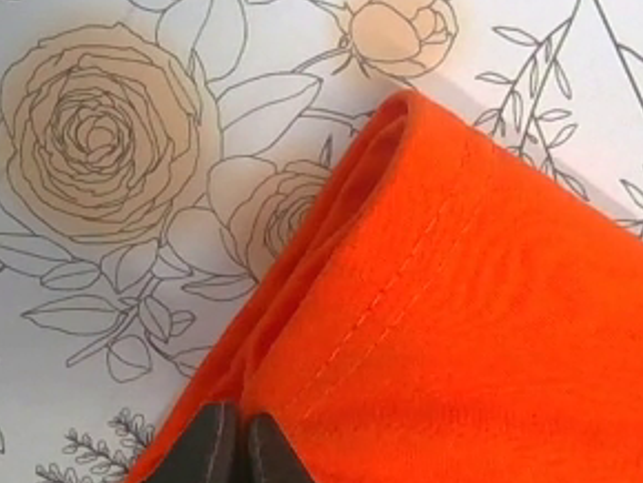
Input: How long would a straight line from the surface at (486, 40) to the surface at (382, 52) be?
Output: 1.9 cm
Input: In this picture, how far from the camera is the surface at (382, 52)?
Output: 15.9 cm
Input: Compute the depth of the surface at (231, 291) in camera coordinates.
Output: 16.4 cm
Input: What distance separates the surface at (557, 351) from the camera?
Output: 16.9 cm
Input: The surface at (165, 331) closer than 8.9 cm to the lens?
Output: no
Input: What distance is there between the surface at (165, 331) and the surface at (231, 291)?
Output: 1.5 cm
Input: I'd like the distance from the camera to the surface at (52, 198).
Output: 15.5 cm
